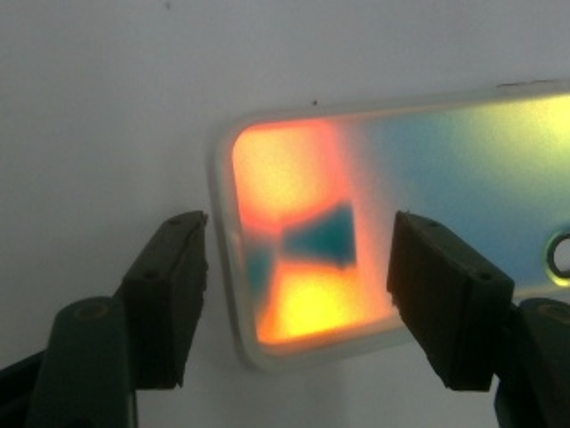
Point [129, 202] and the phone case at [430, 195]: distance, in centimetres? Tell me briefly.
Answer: ~9.3 cm
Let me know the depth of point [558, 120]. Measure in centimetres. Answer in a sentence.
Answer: Its depth is about 14.0 cm.
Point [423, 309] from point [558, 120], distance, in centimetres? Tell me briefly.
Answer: Close to 10.3 cm.
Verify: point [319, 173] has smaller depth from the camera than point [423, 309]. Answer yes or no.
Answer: No
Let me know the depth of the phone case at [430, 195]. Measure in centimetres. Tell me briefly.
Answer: Estimated at 12.9 cm.
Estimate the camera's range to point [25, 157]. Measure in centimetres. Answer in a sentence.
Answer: That's 9.3 cm.
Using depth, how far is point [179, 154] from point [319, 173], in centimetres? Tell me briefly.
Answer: approx 4.1 cm
